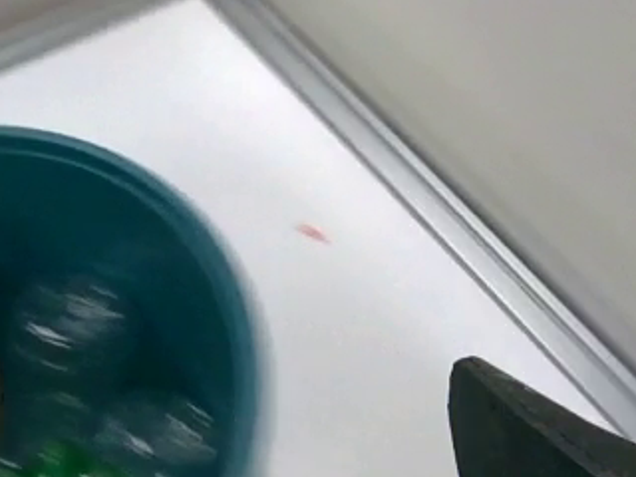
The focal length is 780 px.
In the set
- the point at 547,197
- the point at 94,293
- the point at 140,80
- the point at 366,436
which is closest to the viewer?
the point at 94,293

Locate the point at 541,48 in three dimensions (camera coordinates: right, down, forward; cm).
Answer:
(14.8, -12.7, 54.0)

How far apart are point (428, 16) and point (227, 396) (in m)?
0.39

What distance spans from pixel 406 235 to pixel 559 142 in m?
0.15

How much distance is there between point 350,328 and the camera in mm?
603

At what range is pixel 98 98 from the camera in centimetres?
71.3

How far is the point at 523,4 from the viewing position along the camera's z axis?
0.54m

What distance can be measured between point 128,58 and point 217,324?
0.49 meters

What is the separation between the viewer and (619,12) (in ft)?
1.57

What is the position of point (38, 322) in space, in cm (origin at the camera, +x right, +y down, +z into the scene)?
(-14.9, 4.5, 40.4)

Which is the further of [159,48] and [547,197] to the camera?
[159,48]

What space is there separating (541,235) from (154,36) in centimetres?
41.2

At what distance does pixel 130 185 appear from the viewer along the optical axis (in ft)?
1.11

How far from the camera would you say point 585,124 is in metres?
0.54

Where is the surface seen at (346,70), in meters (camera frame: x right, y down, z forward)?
(0.026, -0.158, 0.751)

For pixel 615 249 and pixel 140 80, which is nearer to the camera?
pixel 615 249

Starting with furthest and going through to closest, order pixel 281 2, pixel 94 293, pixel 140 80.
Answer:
pixel 281 2, pixel 140 80, pixel 94 293

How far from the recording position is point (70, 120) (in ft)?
2.28

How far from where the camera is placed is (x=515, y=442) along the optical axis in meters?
0.11

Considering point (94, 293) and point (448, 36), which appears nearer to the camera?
point (94, 293)

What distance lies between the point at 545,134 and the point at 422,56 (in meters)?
0.13

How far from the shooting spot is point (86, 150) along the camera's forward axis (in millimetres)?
338

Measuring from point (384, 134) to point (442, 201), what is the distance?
86 mm
